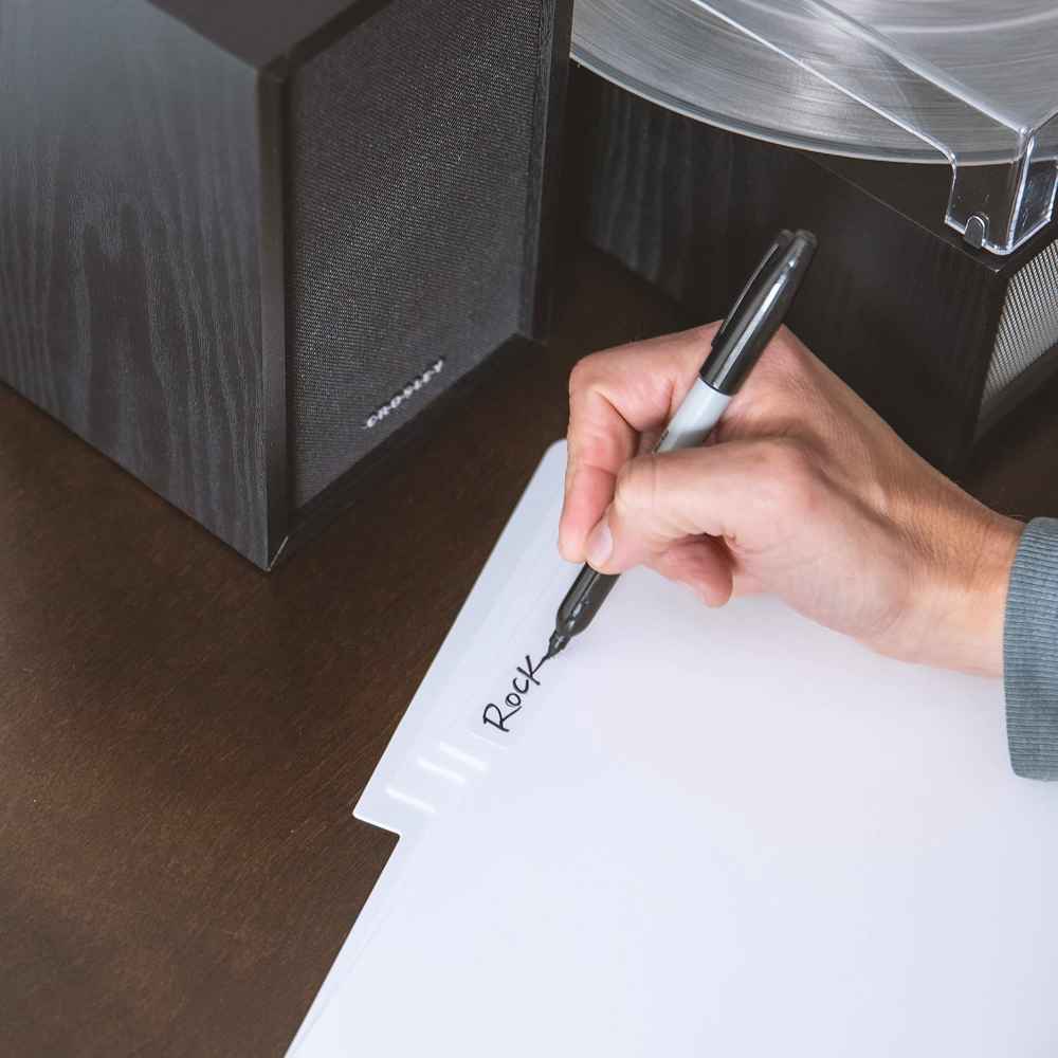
Operator: Can you estimate how wide the black marker actually is (centimetres)?
Robot: That'd be about 1.0 centimeters.
Operator: How long is the black marker from one end to the other (centimetres)?
Robot: 13.7 centimeters.
Operator: Depth to the black marker, please. [centimetres]
Robot: Its depth is about 73.4 centimeters.
